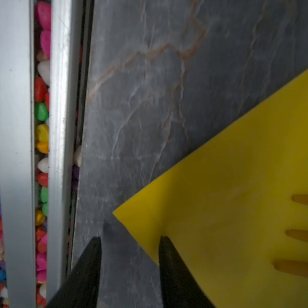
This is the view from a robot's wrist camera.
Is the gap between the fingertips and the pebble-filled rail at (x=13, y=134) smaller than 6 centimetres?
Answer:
no
